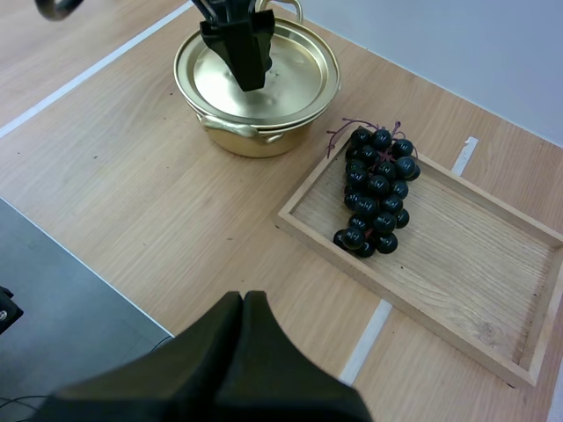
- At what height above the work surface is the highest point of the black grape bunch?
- Its top is 6.2 cm up.
